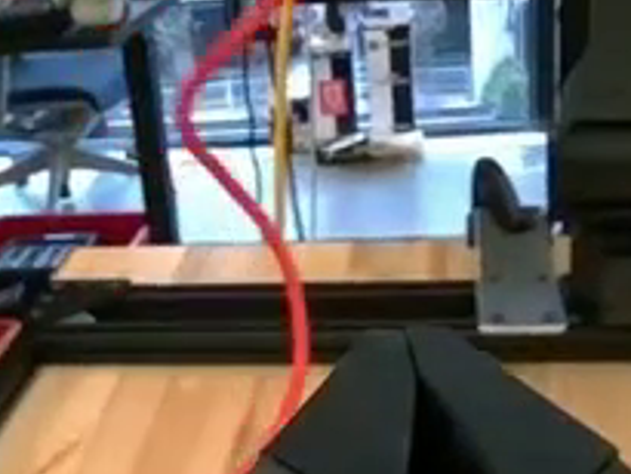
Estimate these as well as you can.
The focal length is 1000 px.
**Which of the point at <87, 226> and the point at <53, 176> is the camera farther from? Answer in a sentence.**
The point at <53, 176> is the more distant one.

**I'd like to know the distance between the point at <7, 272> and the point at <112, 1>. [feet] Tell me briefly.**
Best guess: 2.5 feet.

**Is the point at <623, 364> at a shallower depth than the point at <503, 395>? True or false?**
False

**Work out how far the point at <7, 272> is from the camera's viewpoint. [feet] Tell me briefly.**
7.5 feet from the camera.

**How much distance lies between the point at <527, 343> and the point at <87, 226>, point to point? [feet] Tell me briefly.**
Best guess: 6.5 feet.

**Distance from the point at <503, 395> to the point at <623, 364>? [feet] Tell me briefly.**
Roughly 1.8 feet in a straight line.

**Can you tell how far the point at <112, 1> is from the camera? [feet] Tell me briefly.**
Estimated at 5.9 feet.

